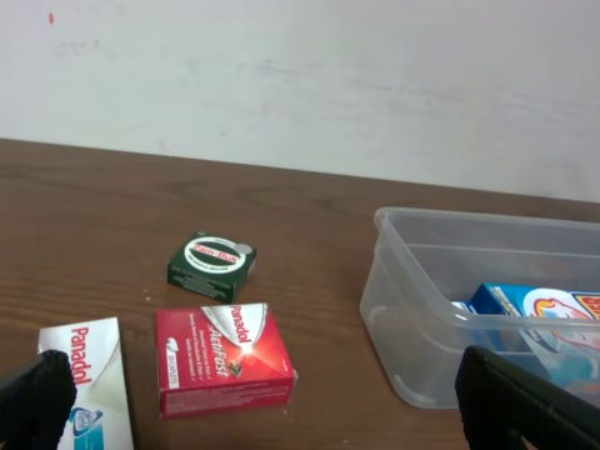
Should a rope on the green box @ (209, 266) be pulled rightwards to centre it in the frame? yes
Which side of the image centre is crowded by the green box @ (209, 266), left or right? left
